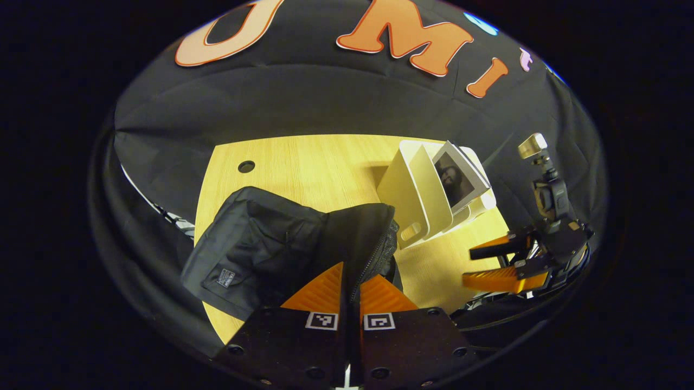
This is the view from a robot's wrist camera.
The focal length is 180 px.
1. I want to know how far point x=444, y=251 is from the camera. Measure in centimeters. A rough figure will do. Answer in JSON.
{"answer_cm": 48}
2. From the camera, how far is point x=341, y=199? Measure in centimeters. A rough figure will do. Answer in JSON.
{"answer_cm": 50}
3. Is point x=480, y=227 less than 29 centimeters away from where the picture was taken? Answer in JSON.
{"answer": false}
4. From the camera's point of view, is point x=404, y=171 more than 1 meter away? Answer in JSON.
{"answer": false}
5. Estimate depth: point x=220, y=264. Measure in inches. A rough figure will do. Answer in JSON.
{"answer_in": 10}
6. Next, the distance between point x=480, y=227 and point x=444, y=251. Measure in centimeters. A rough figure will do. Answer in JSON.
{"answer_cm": 27}
